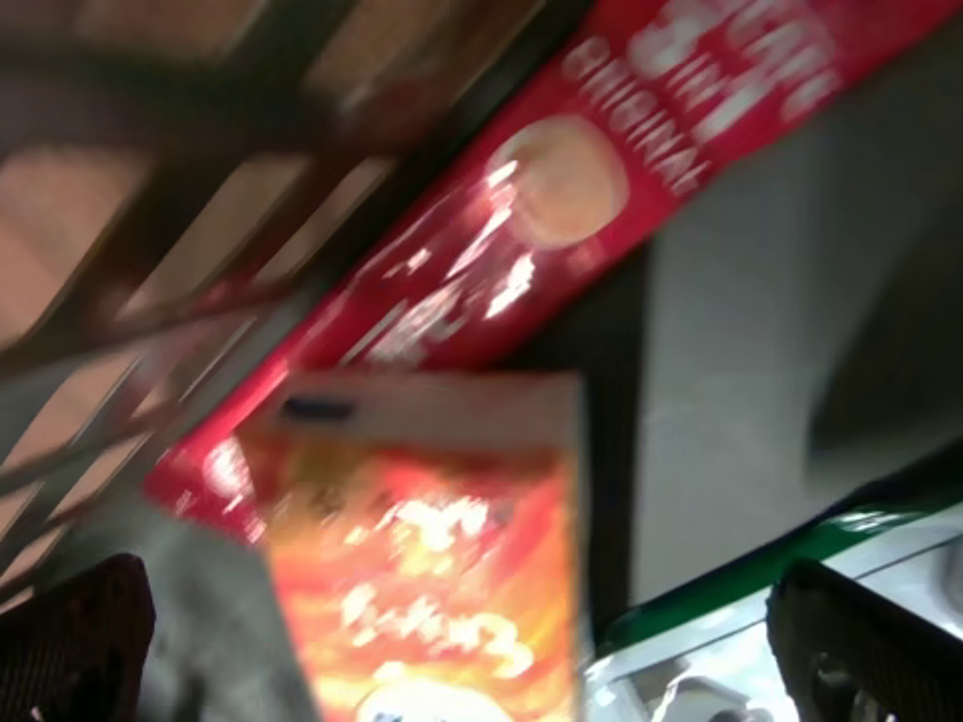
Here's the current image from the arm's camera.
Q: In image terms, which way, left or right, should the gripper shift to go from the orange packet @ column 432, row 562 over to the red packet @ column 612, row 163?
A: right
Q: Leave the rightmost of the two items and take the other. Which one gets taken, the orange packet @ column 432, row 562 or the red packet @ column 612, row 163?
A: the orange packet
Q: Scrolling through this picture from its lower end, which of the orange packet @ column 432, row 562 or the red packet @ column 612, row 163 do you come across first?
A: the orange packet
